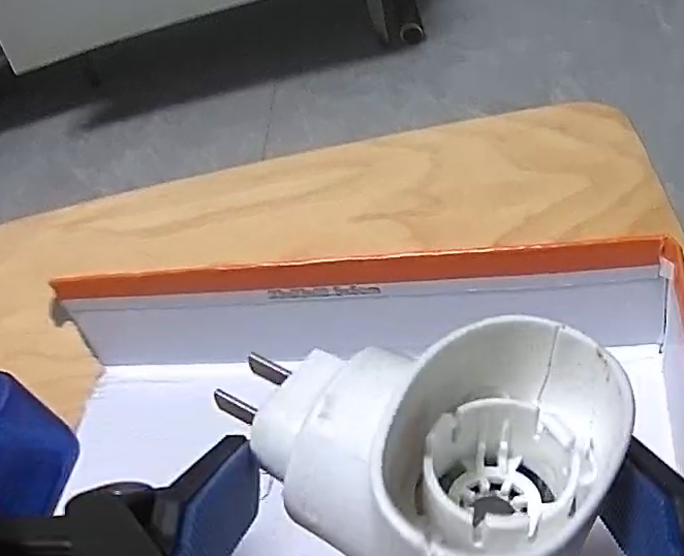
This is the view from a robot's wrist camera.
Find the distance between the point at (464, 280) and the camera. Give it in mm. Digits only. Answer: 243
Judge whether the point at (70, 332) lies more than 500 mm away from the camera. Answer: No
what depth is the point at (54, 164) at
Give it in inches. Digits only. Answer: 51.4
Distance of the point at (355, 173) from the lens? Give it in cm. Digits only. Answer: 37.3
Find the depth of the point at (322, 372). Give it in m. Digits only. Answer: 0.129
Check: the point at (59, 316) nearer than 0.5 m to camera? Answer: Yes
